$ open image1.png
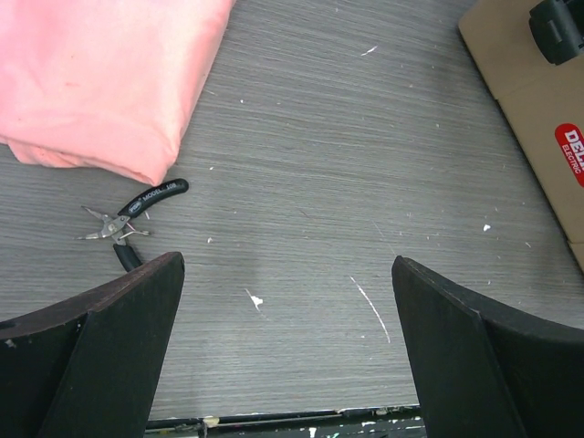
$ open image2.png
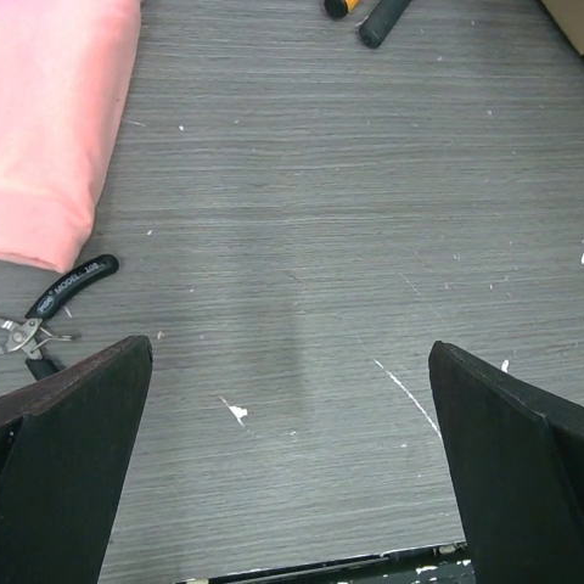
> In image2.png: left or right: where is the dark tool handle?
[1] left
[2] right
1
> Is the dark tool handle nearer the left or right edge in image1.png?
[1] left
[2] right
1
